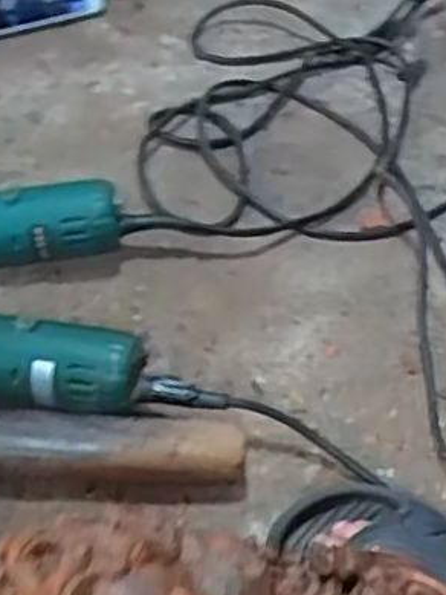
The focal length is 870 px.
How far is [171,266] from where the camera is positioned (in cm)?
64.8

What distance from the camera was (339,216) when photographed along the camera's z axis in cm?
68.7

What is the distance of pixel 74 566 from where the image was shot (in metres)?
0.305

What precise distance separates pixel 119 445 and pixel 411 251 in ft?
0.933

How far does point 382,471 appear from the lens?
0.553 metres

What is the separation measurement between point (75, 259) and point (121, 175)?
9.9 centimetres

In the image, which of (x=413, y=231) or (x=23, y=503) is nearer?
(x=23, y=503)

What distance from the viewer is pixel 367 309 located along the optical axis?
0.633 metres

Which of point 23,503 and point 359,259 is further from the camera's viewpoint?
point 359,259

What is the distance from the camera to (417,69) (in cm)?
80.6

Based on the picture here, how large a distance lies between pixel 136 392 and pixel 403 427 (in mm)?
177

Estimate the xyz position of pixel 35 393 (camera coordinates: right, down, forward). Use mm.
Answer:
(-112, 57, 523)

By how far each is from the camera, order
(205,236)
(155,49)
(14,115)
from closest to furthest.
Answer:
(205,236) < (14,115) < (155,49)

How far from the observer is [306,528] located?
506 millimetres

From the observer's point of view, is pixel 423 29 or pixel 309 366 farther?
pixel 423 29

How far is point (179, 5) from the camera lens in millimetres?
851

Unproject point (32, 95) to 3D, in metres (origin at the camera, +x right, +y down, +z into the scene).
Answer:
(-0.165, -0.176, 0.755)

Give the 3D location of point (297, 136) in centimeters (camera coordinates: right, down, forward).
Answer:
(6.4, -13.9, 75.0)

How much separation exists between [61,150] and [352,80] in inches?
11.06

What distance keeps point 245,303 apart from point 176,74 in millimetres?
273

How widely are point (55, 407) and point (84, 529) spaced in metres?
0.214

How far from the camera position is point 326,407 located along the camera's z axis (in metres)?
0.581

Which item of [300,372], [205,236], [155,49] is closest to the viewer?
[300,372]
